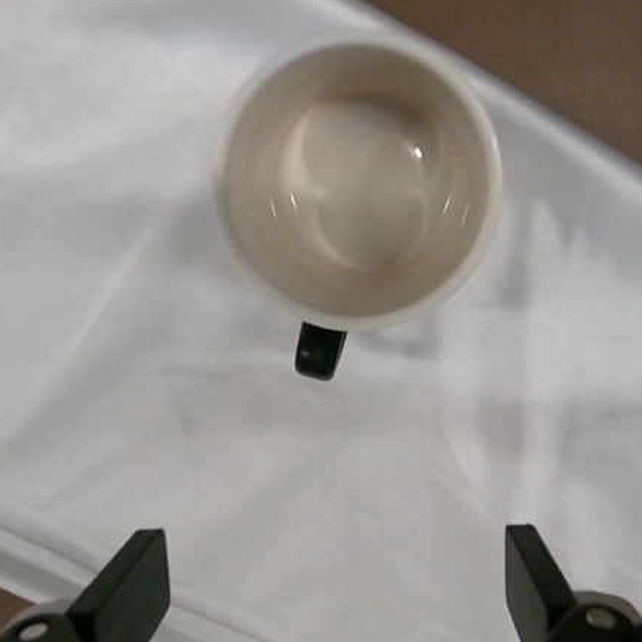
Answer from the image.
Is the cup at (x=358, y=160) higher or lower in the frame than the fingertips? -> higher
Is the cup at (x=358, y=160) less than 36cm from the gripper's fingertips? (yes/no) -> yes
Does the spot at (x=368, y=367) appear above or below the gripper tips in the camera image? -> above
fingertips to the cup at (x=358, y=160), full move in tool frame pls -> 0.4cm to the right / 12.4cm up / 11.8cm forward
